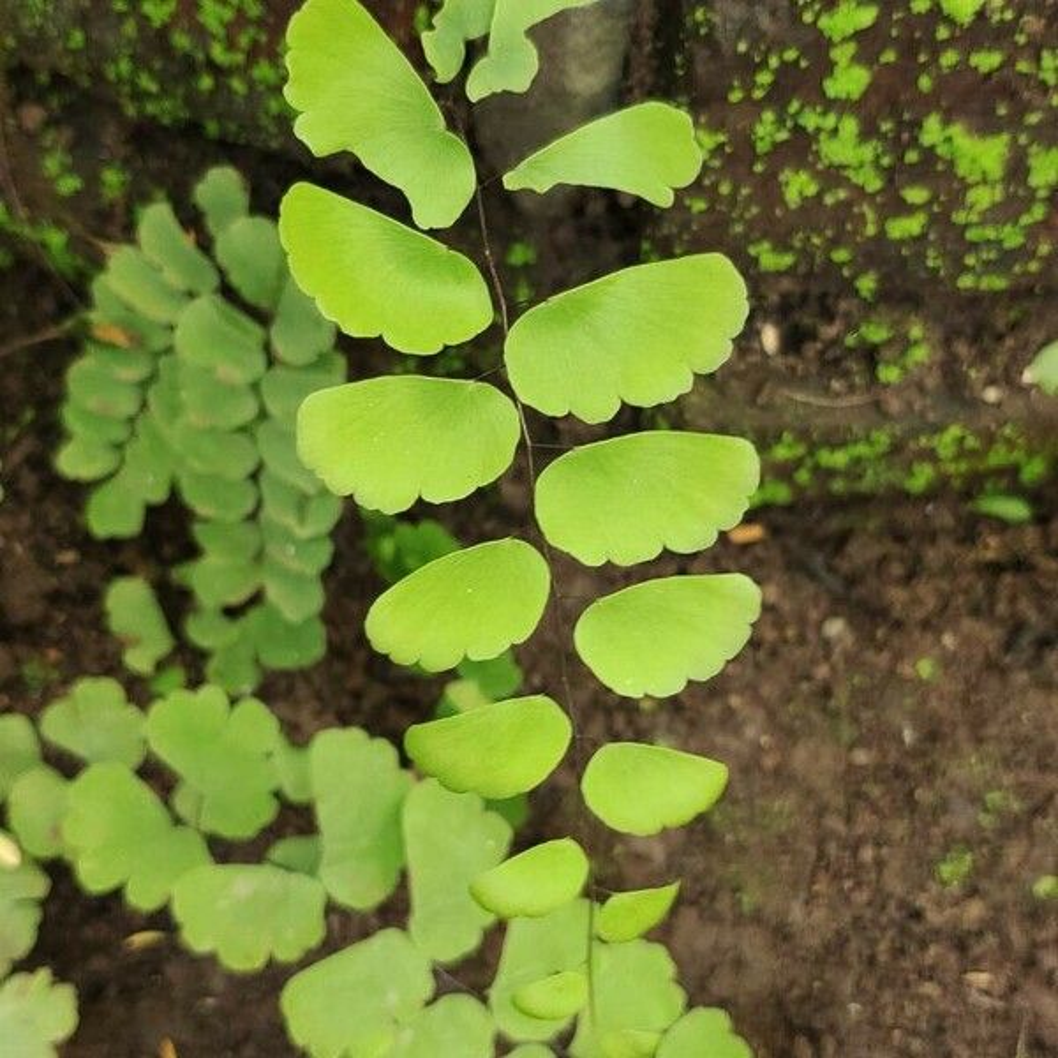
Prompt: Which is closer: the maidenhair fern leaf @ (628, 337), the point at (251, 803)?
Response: the maidenhair fern leaf @ (628, 337)

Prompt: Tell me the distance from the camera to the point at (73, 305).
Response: about 23.9 cm

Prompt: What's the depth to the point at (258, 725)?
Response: about 21.9 cm

